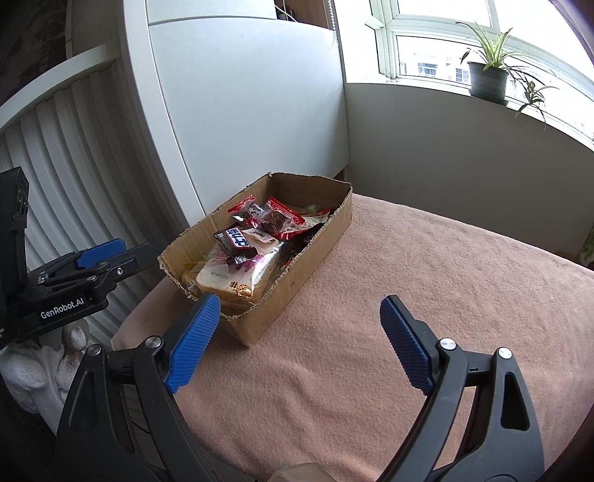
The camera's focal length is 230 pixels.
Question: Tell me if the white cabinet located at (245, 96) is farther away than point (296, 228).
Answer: yes

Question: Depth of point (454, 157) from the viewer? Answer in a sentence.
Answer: Point (454, 157) has a depth from the camera of 58.5 cm.

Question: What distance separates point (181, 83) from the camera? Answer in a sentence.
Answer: Judging by eye, point (181, 83) is 26.1 cm from the camera.

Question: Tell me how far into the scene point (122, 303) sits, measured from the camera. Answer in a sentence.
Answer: From where the picture was taken, point (122, 303) is about 38.0 cm away.

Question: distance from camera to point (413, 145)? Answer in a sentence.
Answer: Point (413, 145) has a depth from the camera of 65.2 cm.

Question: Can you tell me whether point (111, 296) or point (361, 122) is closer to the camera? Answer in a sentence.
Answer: For point (111, 296) versus point (361, 122), closer to the camera is point (111, 296).

